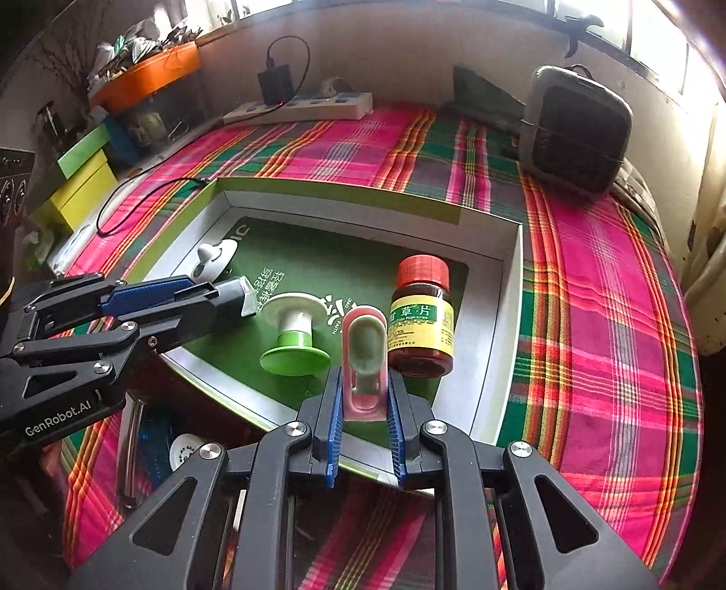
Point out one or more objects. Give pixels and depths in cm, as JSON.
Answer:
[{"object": "spool", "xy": [295, 336], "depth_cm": 12.6}, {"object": "bottle", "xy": [422, 318], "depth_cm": 11.8}]

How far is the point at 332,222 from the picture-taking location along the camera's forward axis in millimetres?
194

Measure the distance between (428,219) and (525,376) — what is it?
11.0 centimetres

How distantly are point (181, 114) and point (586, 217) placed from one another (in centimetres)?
72.3

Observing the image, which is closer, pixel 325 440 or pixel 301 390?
pixel 325 440

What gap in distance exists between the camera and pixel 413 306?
123 mm

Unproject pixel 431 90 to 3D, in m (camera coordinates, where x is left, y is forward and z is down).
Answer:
(-0.112, 0.342, -0.345)

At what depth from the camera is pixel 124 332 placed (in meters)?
0.082

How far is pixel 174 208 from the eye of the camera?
9.90 inches

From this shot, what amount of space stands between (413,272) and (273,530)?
0.396 feet

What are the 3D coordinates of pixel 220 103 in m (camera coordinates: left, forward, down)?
(0.317, 0.446, -0.453)

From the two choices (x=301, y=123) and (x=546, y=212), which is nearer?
(x=546, y=212)

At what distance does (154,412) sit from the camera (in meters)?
0.121

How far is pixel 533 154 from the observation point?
8.37 inches

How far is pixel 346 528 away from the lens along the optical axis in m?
0.099

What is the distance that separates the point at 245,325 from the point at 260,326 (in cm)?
1.1

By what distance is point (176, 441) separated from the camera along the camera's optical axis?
0.107 meters

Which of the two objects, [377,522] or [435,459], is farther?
[377,522]
